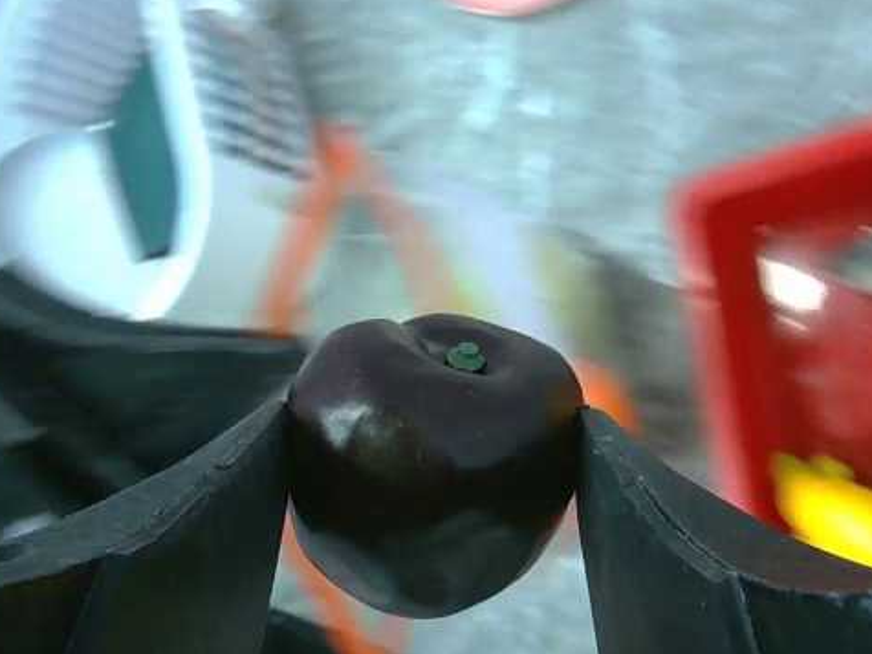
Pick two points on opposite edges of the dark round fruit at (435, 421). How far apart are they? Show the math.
Real span ≈ 6.1 cm
Opposite edges: (435, 314), (435, 618)
Apparent span = 618 - 314 = 304 px
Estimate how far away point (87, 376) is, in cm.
25.0
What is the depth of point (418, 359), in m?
0.136
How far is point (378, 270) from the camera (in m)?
0.593
